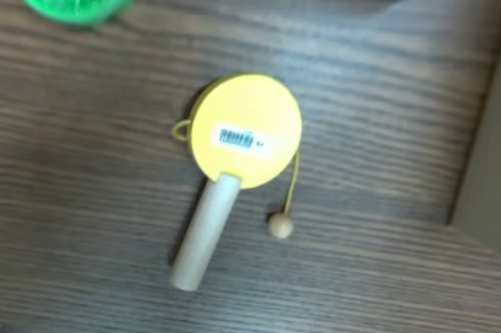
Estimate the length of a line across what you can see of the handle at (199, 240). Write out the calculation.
Actual span ≈ 5.7 cm
Edges: (180, 288), (227, 175)
Span in the image = √((227 - 180)² + (288 - 175)²) = 122 px
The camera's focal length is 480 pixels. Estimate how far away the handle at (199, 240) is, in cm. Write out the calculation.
Distance from the camera = focal length · actual span / span in the image = 480 · 5.7 / 122 = 22.4 cm
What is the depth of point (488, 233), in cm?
20.0
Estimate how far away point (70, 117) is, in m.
0.214
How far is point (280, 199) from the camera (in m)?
0.225
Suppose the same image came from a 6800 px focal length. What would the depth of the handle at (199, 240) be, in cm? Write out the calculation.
Distance from the camera = focal length · actual span / span in the image = 6800 · 5.7 / 122 = 317.7 cm
